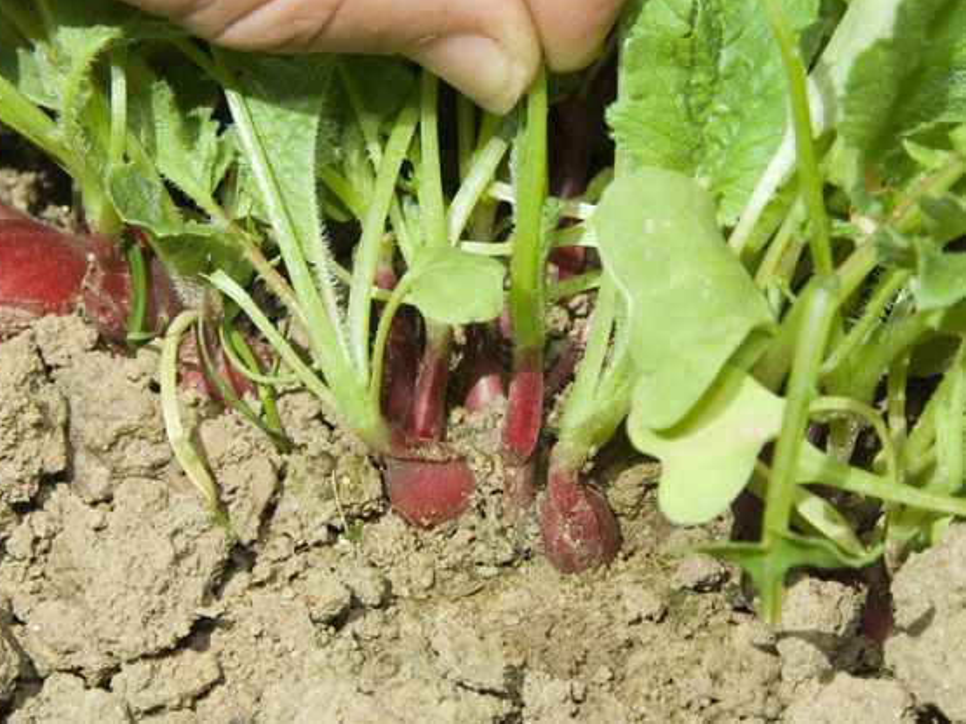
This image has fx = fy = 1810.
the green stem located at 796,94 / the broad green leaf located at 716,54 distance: 3 cm.
